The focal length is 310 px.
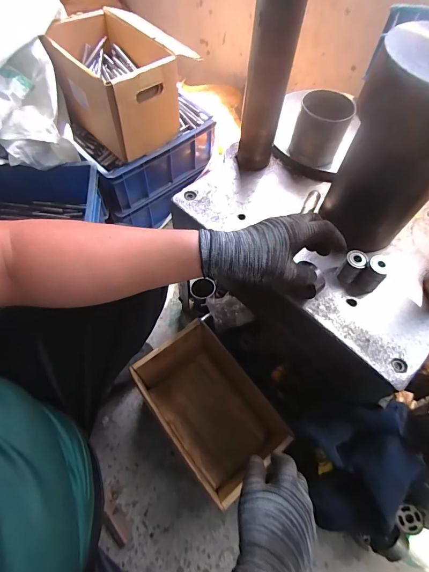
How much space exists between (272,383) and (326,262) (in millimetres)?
425

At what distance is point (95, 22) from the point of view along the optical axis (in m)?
0.75

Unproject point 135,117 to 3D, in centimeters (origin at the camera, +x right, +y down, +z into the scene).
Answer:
(-18.3, -39.0, 71.0)

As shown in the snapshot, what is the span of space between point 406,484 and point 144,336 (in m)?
0.48

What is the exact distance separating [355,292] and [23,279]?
44.3cm

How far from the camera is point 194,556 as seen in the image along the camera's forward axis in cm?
63.2

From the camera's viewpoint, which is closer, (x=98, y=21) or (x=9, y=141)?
(x=9, y=141)

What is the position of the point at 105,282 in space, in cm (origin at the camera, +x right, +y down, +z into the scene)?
(-13.0, -0.4, 36.8)

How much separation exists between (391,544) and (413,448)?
0.18 m

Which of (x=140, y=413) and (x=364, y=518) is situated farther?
(x=140, y=413)

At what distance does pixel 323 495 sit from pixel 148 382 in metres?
0.44

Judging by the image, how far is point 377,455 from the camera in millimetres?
498

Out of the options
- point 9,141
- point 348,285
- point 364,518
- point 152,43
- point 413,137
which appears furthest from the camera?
point 152,43

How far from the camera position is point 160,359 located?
66.7 cm

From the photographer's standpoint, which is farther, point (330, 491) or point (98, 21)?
point (98, 21)

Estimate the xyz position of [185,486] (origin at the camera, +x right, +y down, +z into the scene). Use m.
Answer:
(-0.065, 0.447, 0.681)

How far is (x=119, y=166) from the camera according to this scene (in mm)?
781

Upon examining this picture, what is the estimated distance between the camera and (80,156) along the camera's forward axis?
0.78m

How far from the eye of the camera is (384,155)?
14.66 inches

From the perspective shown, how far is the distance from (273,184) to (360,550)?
77.0 centimetres

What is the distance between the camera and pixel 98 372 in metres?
0.46

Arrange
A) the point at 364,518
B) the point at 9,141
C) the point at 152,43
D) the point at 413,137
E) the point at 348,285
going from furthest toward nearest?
1. the point at 152,43
2. the point at 9,141
3. the point at 364,518
4. the point at 348,285
5. the point at 413,137

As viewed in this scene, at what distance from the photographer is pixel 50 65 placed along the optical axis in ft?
2.10
